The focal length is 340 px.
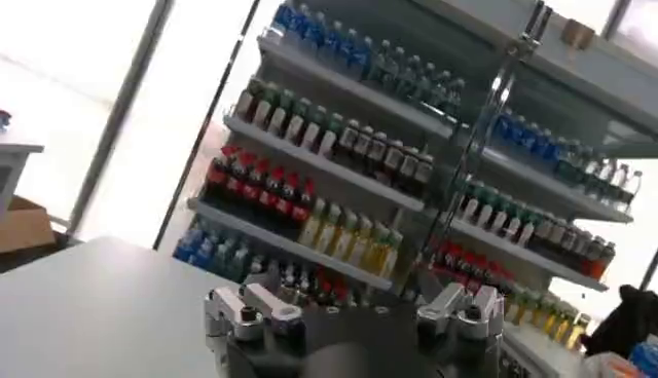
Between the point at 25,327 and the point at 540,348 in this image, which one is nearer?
the point at 25,327

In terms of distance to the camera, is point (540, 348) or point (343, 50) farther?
point (343, 50)

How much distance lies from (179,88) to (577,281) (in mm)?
2231

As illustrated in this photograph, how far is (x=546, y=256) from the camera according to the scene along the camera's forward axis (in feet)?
5.286

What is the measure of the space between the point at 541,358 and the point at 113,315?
118.3 cm

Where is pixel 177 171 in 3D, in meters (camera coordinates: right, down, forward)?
(-0.850, -0.125, 1.884)

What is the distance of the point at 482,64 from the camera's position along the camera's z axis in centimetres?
143.9

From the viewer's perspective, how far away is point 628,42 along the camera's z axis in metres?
1.947

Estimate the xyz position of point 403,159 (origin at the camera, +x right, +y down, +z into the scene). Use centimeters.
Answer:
(31.4, -14.4, 145.1)

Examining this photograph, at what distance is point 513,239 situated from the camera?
1541mm

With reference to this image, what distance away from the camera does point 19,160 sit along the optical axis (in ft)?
2.929

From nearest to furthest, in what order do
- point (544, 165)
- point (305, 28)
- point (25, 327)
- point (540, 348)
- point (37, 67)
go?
point (25, 327)
point (540, 348)
point (305, 28)
point (544, 165)
point (37, 67)

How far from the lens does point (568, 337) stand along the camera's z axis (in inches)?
59.96

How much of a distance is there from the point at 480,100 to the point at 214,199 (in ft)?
3.742

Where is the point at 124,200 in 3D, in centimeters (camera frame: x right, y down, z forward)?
(-114.0, 4.0, 187.4)

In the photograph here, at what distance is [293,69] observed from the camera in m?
1.467

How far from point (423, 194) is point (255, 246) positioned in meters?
0.777

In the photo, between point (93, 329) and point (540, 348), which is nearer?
point (93, 329)

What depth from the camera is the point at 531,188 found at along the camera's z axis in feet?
5.271

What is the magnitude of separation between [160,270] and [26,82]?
201.9 centimetres

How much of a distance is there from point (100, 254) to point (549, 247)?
5.696ft

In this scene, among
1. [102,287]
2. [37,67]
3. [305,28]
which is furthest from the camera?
[37,67]

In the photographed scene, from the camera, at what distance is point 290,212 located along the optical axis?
1.367 metres
